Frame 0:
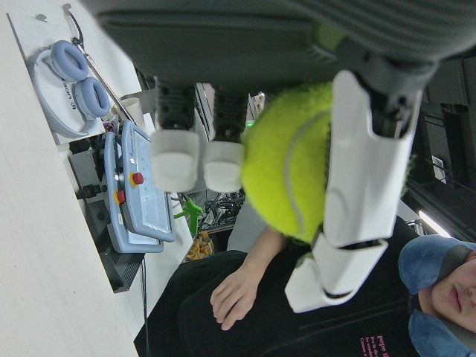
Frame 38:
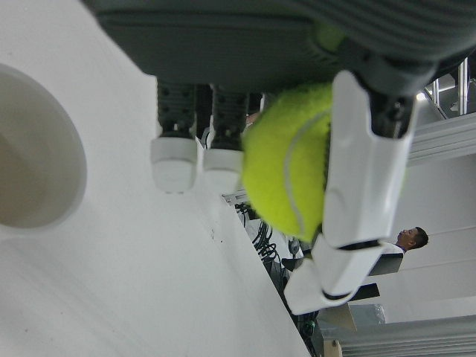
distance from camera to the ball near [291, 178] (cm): 11.5
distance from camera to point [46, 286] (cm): 28.0
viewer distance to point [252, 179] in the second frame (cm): 12.8
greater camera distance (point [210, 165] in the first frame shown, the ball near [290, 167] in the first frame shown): point [210, 165] in the first frame shown
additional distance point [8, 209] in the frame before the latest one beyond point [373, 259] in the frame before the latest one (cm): 41.5
